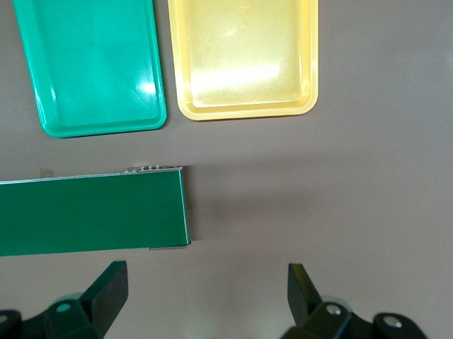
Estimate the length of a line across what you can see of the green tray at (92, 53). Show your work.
Real size ≈ 24.9 cm
Opposite edges: (30, 71), (157, 55)
Apparent size = sqrt((157 - 30)^2 + (71 - 55)^2) = 128 px
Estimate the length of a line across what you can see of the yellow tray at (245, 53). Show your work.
Real size ≈ 26.6 cm
Opposite edges: (174, 60), (317, 60)
Apparent size = 317 - 174 = 143 px
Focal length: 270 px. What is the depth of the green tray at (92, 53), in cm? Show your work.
Depth = focal length * real size / apparent size = 270 * 24.9 / 128 = 52.5 cm
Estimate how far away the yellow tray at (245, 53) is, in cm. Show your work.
Depth = focal length * real size / apparent size = 270 * 26.6 / 143 = 50.2 cm
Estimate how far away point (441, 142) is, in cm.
55.1
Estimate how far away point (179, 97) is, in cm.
52.9
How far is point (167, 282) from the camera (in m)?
0.63
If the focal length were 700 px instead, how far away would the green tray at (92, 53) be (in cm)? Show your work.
Depth = focal length * real size / apparent size = 700 * 24.9 / 128 = 136.2 cm
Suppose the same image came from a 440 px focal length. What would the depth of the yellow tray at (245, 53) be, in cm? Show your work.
Depth = focal length * real size / apparent size = 440 * 26.6 / 143 = 81.8 cm
